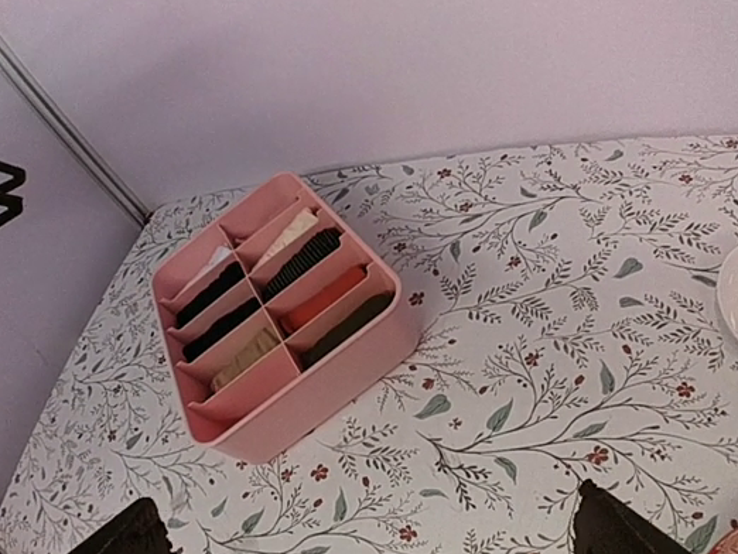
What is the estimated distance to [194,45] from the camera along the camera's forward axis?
58.2 centimetres

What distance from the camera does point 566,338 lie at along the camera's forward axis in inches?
15.81

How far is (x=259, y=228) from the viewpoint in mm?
620

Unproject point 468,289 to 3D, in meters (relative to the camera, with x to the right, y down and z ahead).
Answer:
(0.100, 0.012, 0.478)

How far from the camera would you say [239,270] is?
539 mm

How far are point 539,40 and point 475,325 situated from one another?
31.6 centimetres

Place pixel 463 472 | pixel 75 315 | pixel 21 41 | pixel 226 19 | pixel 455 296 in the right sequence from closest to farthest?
1. pixel 463 472
2. pixel 455 296
3. pixel 226 19
4. pixel 21 41
5. pixel 75 315

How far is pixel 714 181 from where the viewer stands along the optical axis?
1.388ft

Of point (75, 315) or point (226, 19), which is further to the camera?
point (75, 315)

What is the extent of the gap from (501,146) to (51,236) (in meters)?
0.786

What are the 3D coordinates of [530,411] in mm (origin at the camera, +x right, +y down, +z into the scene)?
(134, 111, 374)

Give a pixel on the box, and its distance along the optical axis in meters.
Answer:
[335,376], 0.407 meters

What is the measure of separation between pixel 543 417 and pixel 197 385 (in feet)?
1.109

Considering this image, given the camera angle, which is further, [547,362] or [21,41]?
[21,41]

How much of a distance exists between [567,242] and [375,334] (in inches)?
8.71

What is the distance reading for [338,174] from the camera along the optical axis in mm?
700

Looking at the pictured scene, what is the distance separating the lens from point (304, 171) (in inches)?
28.87

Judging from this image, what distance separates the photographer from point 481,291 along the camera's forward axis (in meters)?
0.470
